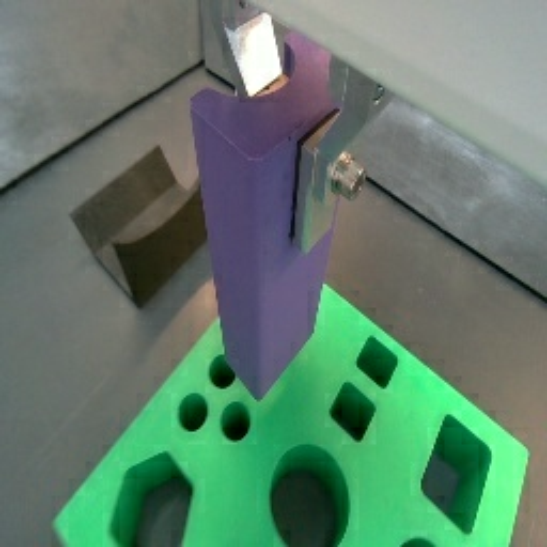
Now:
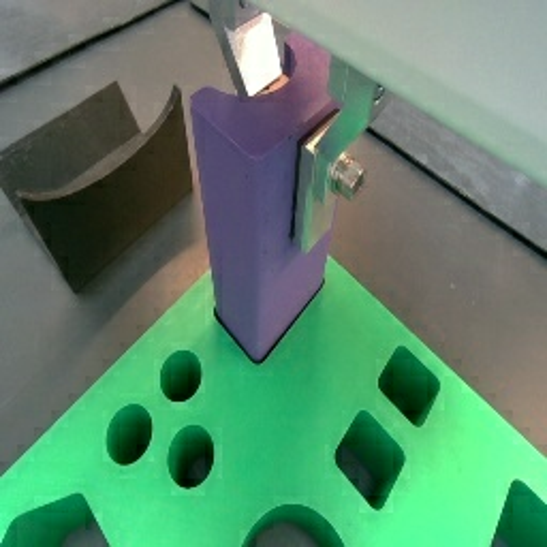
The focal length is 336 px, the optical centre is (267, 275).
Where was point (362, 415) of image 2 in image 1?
[346, 385]
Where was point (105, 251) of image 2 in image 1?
[159, 279]
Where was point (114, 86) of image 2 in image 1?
[157, 150]
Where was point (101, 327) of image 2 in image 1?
[159, 335]
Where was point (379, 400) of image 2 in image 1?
[357, 374]
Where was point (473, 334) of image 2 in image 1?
[433, 328]
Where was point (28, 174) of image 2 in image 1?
[97, 223]
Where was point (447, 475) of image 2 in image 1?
[402, 418]
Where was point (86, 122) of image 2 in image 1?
[136, 180]
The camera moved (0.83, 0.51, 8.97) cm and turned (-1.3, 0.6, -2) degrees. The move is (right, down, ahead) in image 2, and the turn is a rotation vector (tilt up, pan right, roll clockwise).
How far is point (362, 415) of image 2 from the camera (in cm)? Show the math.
Same point in image 1: (346, 385)
Lens distortion: small, but non-square pixels can throw off triangulation
Estimated depth ≈ 17.5 cm
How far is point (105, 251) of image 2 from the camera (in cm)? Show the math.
Same point in image 1: (159, 279)
Lens distortion: small
Without the rotation = (159, 279) rotated by (1.3, -0.6, 2) degrees = (155, 268)
Parallax in x = 155 - 105 = 50 px
Pixels from centre = 155 - 267 = -112 px
Depth = (focal length · move right - pixels from centre · move ahead) / parallax = (336 · 0.83 - (-112) · 8.97) / 50 = (278.88 - (-1004.64)) / 50 = 1283.52 / 50 = 25.7 cm
